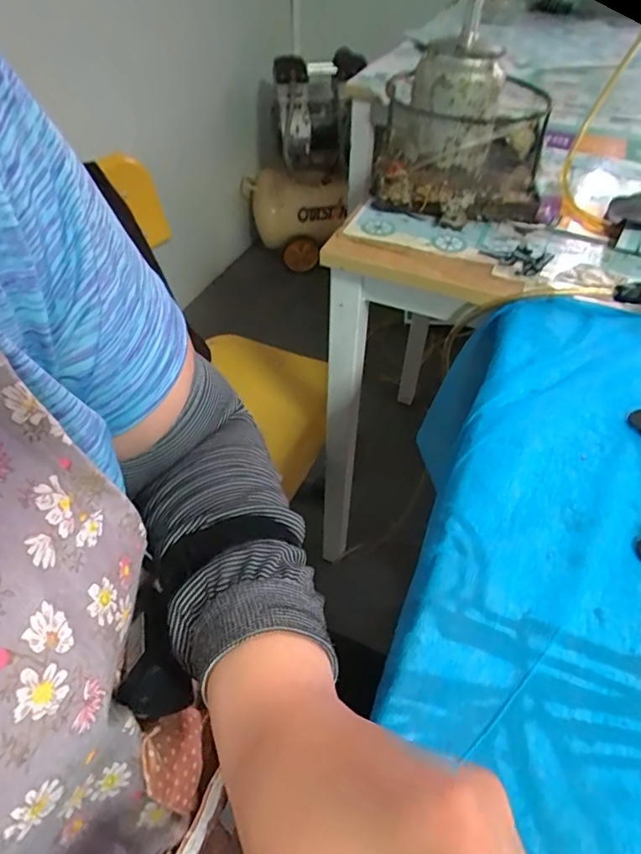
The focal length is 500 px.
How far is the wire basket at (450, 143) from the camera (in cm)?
59.8
